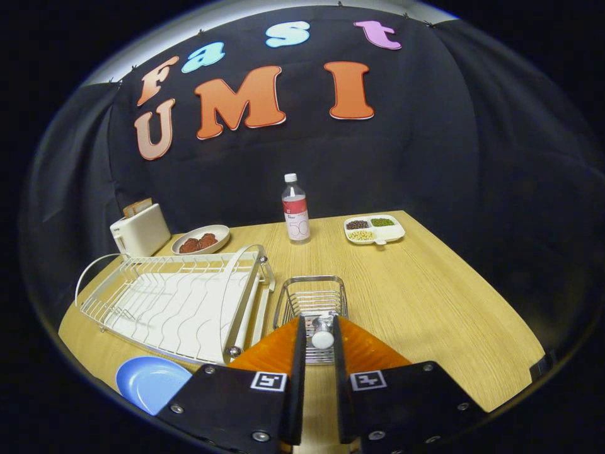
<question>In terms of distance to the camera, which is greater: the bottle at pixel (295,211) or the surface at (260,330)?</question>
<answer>the bottle at pixel (295,211)</answer>
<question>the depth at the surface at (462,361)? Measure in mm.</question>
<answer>135 mm</answer>
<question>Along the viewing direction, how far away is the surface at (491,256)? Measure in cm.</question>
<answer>55.6 cm</answer>
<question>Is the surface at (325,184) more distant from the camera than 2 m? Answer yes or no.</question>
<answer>no</answer>
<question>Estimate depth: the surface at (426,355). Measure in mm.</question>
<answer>168 mm</answer>
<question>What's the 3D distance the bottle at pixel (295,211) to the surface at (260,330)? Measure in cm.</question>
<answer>31.7 cm</answer>
